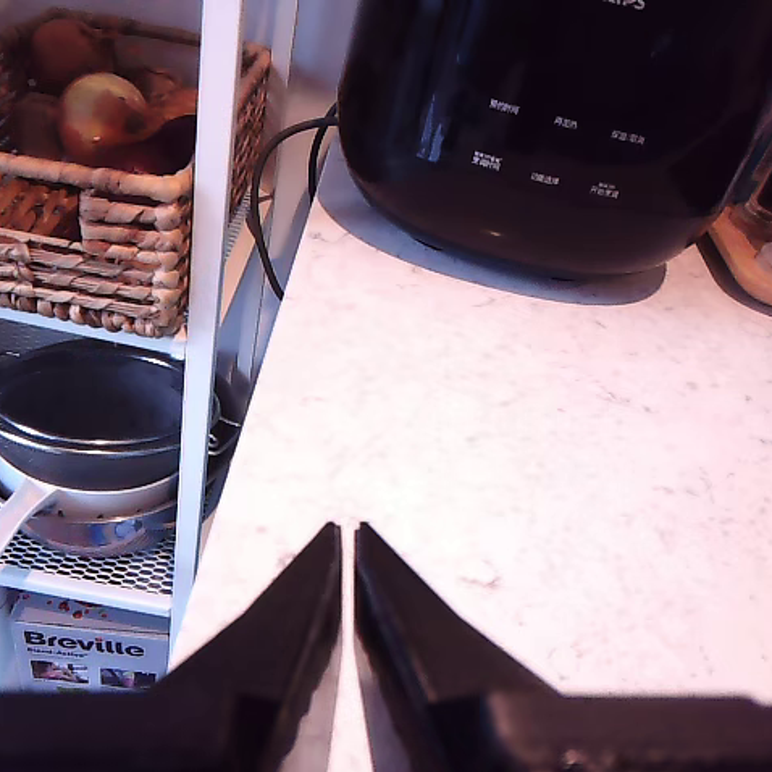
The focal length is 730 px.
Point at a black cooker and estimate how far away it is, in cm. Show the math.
Location: (567, 113)
Opposite edges: (341, 138), (751, 138)
Apparent span = 751 - 341 = 410 px
True span ~ 21.4 cm
Depth = focal length * true span / apparent span = 730 * 21.4 / 410 = 38.1 cm
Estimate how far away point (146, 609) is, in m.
0.702
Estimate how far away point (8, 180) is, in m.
0.439
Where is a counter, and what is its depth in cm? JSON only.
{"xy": [535, 420], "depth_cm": 34.3}
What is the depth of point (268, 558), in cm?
25.6
